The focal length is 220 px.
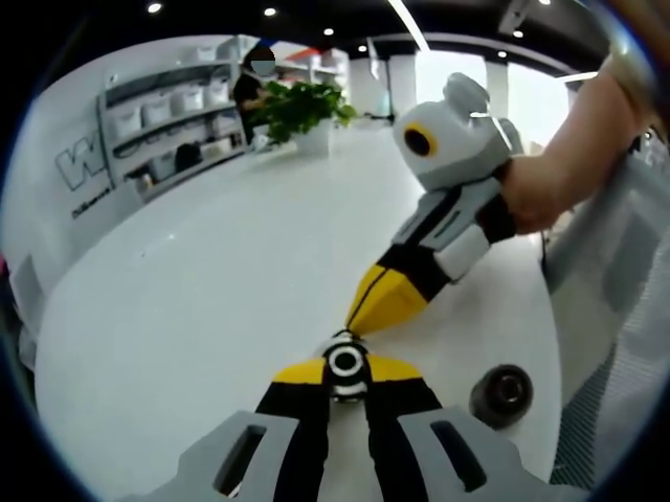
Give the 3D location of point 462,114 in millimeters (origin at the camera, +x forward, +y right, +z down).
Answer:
(109, 79, -95)

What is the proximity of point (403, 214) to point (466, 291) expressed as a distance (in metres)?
0.153

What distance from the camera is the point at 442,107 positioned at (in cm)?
11.3

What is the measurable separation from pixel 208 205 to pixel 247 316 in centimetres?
38.4

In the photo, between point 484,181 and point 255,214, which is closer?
point 484,181

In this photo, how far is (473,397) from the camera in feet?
0.321

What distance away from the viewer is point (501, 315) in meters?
0.149

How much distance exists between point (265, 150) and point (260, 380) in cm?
110.9

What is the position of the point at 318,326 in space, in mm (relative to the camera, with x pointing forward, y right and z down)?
(167, -18, 54)

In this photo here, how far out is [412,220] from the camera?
17.1cm

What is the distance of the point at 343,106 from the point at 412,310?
29.29 inches

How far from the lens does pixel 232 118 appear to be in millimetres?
2075

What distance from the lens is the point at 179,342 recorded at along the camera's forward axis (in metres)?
0.155

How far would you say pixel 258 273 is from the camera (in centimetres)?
22.6

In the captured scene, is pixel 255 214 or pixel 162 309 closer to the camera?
pixel 162 309

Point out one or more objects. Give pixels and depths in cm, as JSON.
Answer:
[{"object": "green plant", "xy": [298, 108], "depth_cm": 58.7}, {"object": "small metal wheel", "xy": [348, 366], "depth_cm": 12.0}]

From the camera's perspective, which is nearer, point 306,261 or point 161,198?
point 306,261

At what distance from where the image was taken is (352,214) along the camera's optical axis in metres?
0.311
